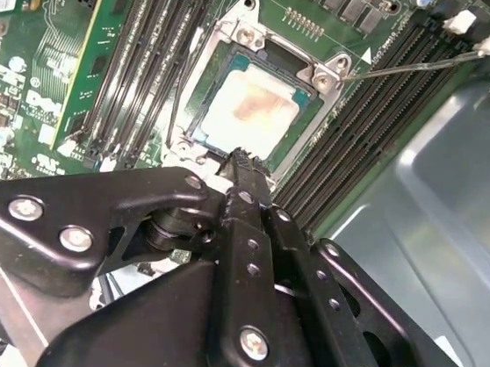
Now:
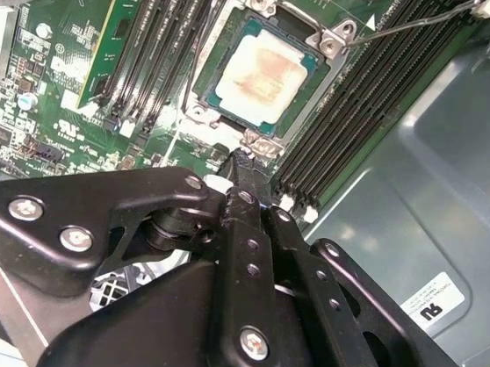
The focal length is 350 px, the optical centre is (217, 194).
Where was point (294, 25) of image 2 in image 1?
[285, 59]
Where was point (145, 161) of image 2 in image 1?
hidden
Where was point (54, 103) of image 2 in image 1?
[32, 137]
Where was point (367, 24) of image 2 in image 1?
[363, 57]
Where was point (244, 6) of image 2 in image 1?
[230, 40]
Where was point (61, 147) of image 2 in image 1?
hidden
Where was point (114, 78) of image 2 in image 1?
[93, 113]
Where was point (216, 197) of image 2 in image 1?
on the gripper
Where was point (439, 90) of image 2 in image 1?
[439, 126]
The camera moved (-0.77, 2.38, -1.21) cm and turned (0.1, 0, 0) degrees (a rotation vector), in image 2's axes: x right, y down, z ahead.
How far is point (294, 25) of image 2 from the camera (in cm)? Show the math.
Same point in image 1: (285, 59)
Lens distortion: small
Corrected for the turn = (285, 59) rotated by (-0.1, 0, 0) degrees = (285, 60)
Parallax in y = 60 − 25 = 35 px
Pixels from centre = 60 − 194 = -134 px
Depth = (focal length × move down − pixels from centre × move ahead) ÷ parallax = (350 × 2.38 − (-134) × (-1.21)) ÷ 35 = (833 − 162.14) ÷ 35 = 670.86 ÷ 35 = 19.2 cm
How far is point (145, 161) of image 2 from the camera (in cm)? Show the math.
Same point in image 1: hidden, so can't triangulate
Depth by eye ≈ 23.9 cm
